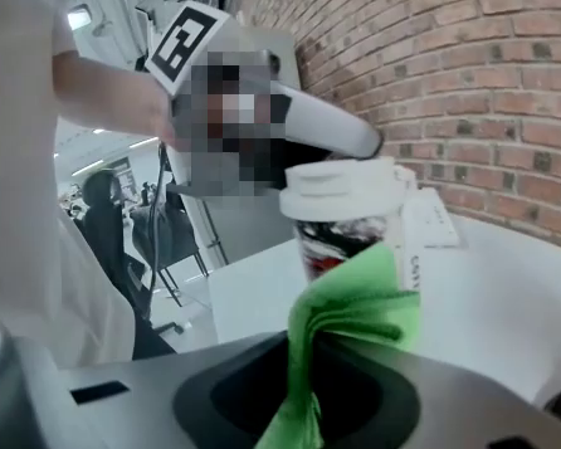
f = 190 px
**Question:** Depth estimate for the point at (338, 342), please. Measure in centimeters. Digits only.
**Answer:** 8.6

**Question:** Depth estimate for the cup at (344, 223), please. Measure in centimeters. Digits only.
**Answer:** 10.1

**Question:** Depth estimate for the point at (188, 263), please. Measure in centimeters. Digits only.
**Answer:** 192.1

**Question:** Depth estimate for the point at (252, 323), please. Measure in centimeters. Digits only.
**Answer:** 24.9

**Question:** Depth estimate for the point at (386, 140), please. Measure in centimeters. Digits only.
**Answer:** 53.2

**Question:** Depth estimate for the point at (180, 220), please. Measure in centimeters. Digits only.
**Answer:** 118.9

